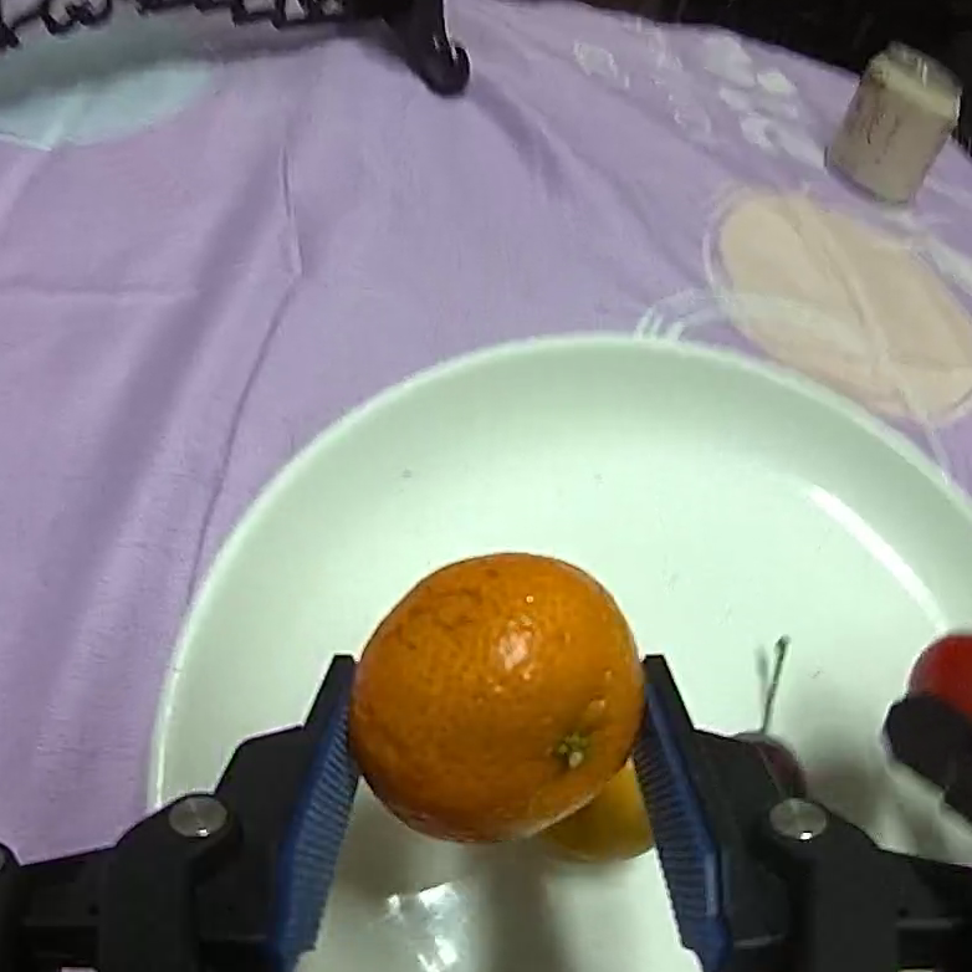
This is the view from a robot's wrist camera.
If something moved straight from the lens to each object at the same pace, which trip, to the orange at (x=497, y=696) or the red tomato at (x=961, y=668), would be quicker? the orange
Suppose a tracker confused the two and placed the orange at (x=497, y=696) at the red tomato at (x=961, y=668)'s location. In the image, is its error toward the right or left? right
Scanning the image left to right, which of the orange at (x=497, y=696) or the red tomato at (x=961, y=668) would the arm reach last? the red tomato
